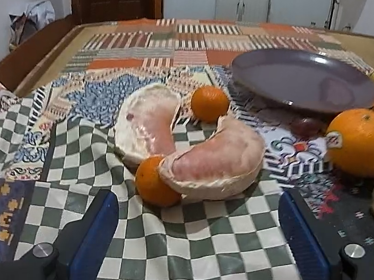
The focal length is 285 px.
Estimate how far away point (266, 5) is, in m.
1.76
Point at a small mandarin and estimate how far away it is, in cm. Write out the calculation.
Position in the image: (155, 181)
Opposite edges: (143, 160), (164, 207)
Apparent size = √((164 − 143)² + (207 − 160)²) = 51 px
Physical size ≈ 3.4 cm
Depth = focal length × physical size / apparent size = 285 × 3.4 / 51 = 19.0 cm
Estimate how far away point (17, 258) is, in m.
0.14
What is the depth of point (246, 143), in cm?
20.8
